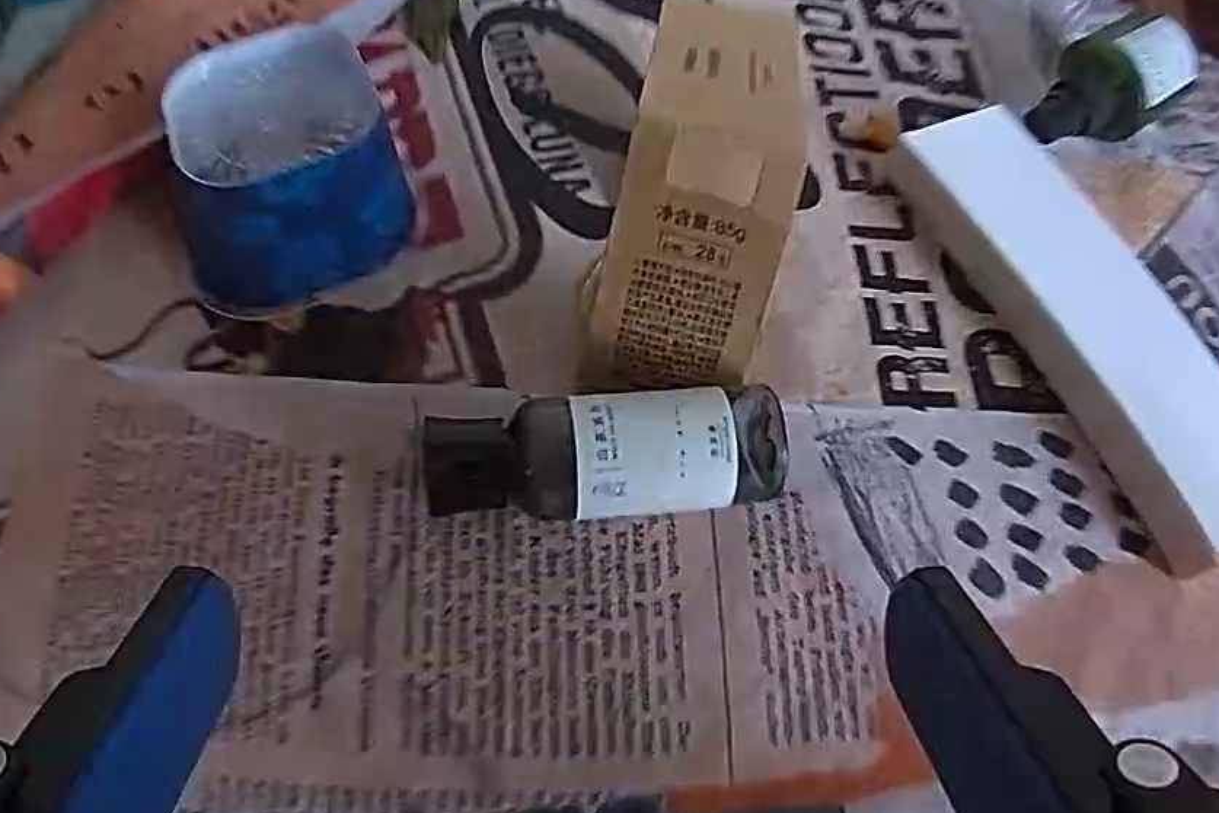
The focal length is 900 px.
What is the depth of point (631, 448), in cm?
19.1
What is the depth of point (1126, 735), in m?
0.163
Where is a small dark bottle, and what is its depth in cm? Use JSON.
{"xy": [596, 455], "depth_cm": 18.9}
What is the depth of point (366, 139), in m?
0.217
